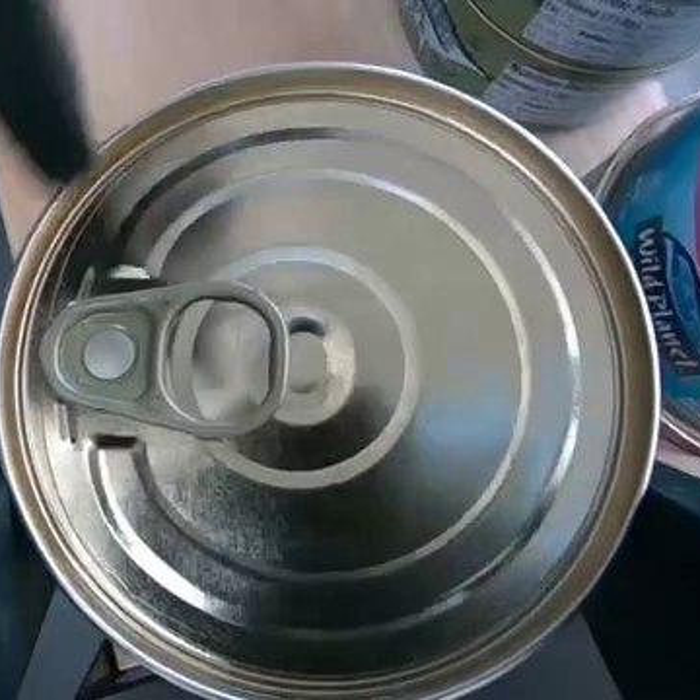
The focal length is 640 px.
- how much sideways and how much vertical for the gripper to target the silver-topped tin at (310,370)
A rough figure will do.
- 0 cm left, then 2 cm up
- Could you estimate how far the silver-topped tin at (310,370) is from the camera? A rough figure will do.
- 9 cm
